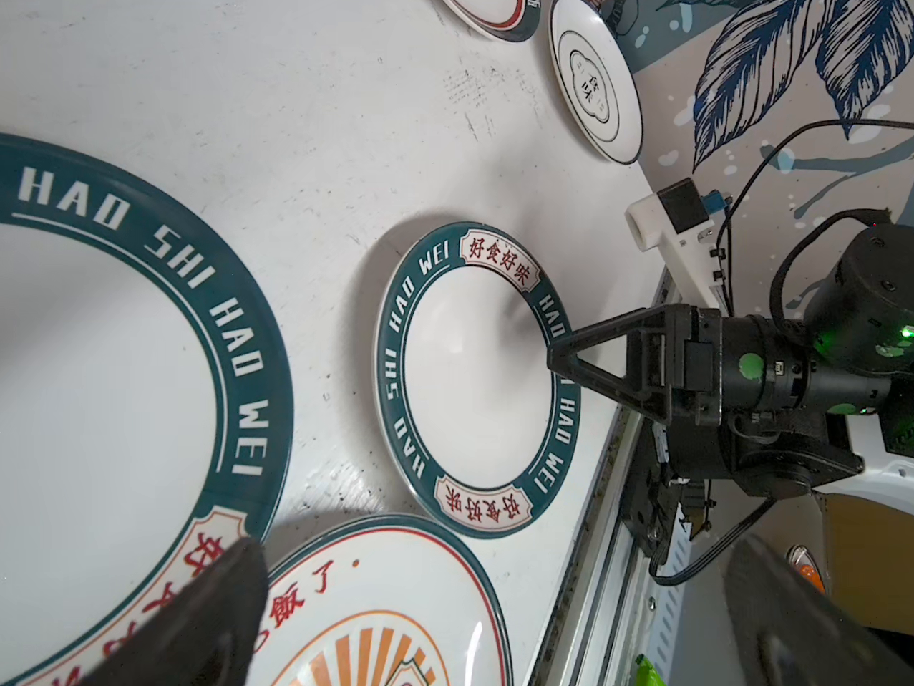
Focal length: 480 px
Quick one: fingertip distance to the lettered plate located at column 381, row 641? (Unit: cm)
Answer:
17.8cm
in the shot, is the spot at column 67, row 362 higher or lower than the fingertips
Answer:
higher
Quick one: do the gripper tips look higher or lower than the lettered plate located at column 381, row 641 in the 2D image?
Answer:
higher
